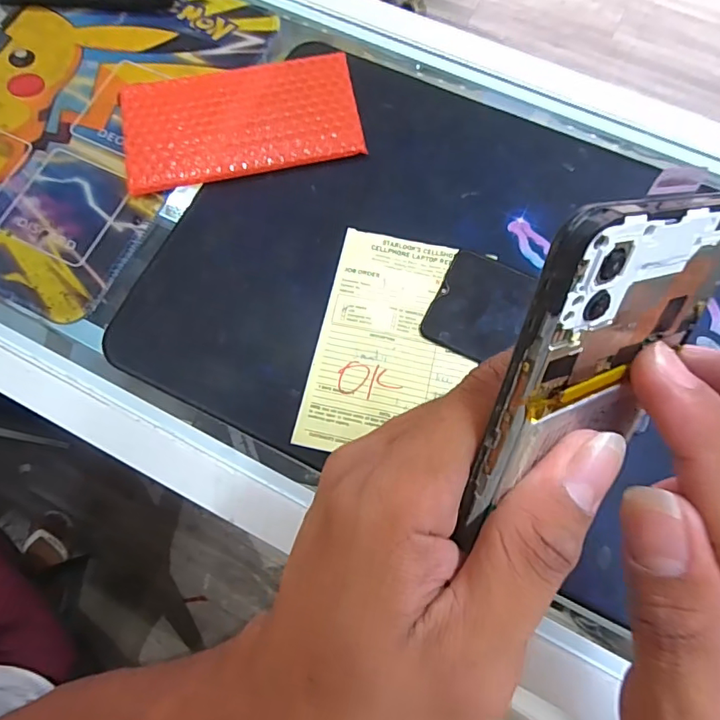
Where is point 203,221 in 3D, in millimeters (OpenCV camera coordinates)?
(-112, -100, 365)

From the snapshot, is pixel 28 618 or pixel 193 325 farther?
pixel 28 618

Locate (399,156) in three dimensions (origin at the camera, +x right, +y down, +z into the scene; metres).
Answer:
(0.029, -0.151, 0.374)

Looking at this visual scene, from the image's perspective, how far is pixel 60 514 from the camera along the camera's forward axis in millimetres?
1314

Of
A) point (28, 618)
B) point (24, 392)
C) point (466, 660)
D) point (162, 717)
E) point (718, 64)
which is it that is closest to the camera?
point (466, 660)

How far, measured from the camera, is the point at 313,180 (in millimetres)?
370

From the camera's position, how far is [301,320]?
339 mm

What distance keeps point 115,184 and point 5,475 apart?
130.5 cm

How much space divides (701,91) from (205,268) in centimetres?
193.2

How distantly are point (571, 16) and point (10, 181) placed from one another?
6.617 ft

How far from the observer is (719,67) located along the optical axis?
1.668m

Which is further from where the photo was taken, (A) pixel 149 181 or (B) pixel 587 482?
(A) pixel 149 181

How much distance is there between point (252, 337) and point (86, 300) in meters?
0.119

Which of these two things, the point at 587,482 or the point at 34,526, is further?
the point at 34,526

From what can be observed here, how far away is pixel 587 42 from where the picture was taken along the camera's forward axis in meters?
1.723

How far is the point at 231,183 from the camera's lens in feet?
1.219

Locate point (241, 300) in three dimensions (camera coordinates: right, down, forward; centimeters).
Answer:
(-8.0, -4.0, 34.5)

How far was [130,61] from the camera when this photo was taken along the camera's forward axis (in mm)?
408

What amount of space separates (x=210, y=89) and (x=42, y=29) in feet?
0.547

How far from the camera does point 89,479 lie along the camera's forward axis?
4.392ft

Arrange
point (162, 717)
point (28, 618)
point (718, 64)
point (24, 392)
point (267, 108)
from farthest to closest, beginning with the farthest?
point (718, 64)
point (28, 618)
point (267, 108)
point (24, 392)
point (162, 717)

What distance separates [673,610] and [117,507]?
1.396 metres

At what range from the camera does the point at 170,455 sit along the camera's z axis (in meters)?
0.320
